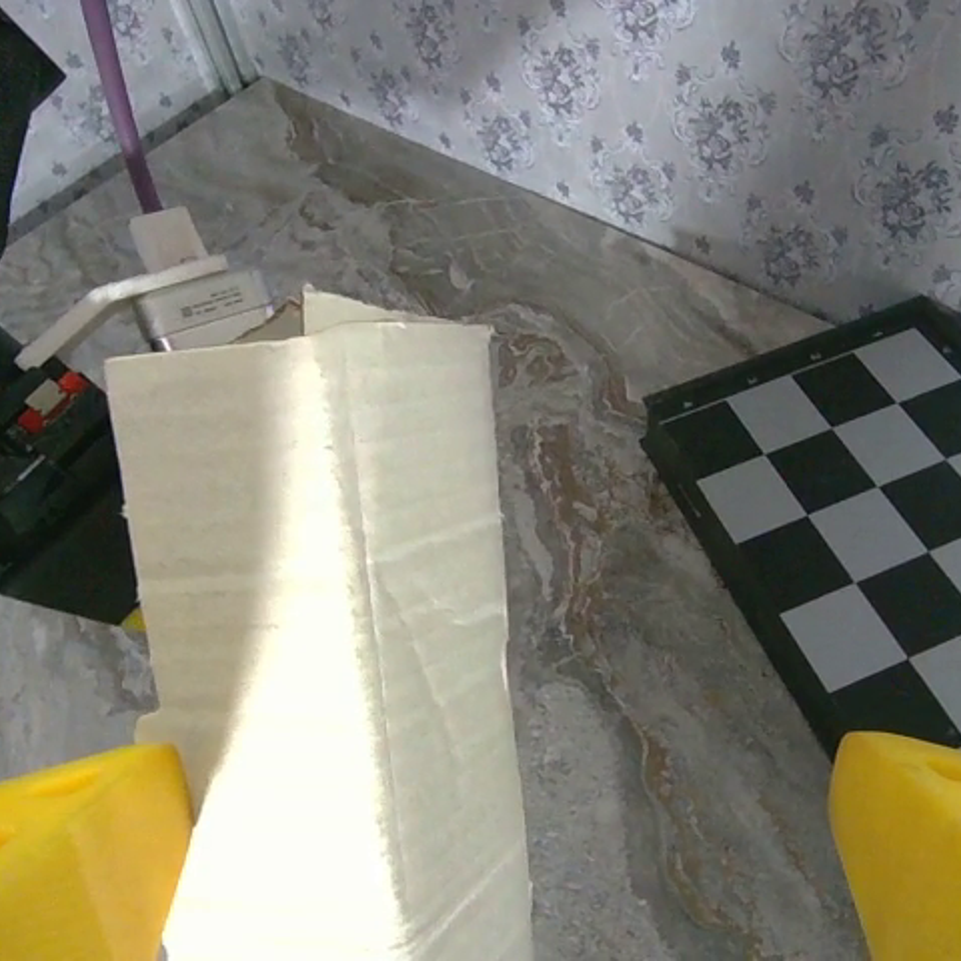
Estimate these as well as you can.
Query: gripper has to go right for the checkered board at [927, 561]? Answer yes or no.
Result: yes
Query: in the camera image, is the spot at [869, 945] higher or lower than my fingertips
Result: lower
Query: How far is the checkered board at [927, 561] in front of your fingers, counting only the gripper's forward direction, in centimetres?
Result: 24.2 centimetres
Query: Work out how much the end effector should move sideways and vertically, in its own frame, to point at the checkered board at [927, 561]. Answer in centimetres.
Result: 19.9 centimetres right and 11.6 centimetres down
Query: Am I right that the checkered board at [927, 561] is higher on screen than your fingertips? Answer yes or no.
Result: yes
